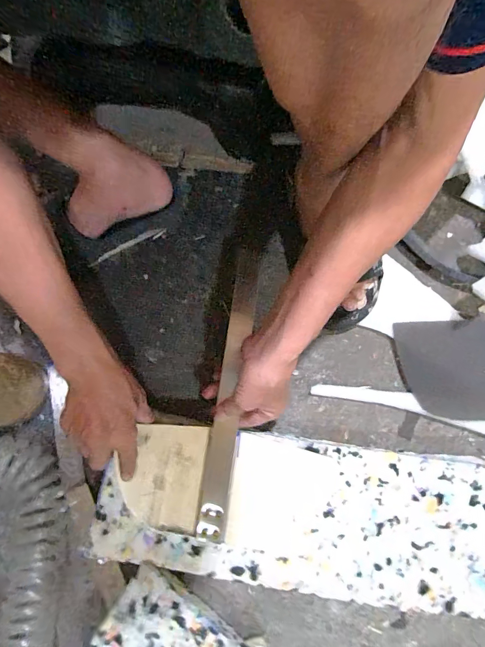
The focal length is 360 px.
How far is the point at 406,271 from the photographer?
509 millimetres

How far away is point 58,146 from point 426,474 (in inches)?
22.40

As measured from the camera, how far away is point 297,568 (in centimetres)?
40.9

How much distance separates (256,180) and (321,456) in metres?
0.400

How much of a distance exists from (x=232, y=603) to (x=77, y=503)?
227 millimetres

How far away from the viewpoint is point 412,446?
46.3 cm

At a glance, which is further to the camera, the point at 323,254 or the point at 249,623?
the point at 249,623

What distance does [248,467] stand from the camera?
0.417 m

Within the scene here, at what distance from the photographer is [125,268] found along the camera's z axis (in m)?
0.522

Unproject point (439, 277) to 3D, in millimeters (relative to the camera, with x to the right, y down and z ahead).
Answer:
(284, -66, 514)

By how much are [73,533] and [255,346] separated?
1.075 ft

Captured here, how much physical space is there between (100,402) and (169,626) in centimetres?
25.8

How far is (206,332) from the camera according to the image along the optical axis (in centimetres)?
52.1

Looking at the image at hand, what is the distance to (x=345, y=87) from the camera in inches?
7.04

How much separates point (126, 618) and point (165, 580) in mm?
53

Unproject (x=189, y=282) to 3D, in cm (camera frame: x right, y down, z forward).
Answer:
(-8.0, -6.1, 53.3)

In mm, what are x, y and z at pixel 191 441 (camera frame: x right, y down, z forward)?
(-61, 141, 426)

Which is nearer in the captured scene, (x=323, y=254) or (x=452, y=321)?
(x=323, y=254)

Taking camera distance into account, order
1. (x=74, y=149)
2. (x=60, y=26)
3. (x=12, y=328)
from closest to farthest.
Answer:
(x=60, y=26), (x=74, y=149), (x=12, y=328)

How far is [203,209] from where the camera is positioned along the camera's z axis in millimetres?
545

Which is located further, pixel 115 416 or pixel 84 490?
pixel 84 490

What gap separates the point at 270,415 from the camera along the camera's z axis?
1.315ft

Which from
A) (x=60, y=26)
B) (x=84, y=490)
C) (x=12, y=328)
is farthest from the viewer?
(x=12, y=328)
